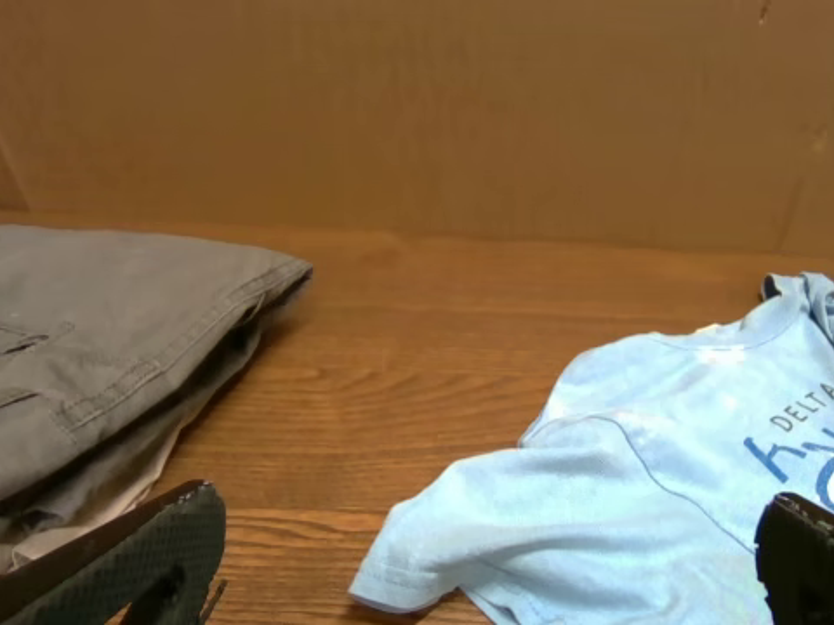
**Question:** What is the two-direction offset between the gripper axis and the light blue T-shirt at [588, 526]?
[A] right by 1.8 in, up by 5.9 in
[B] right by 1.8 in, down by 5.9 in
[C] left by 1.8 in, up by 5.9 in
[D] left by 1.8 in, down by 5.9 in
**Answer:** B

**Question:** Am I, at my fingertips, closer than 5.6 in to the grey garment at [86, 315]?
[A] No
[B] Yes
**Answer:** A

**Question:** Is the light blue T-shirt at [588, 526] beyond where the jaws end up after a 4 in advance along their pointing direction?
[A] No
[B] Yes
**Answer:** B

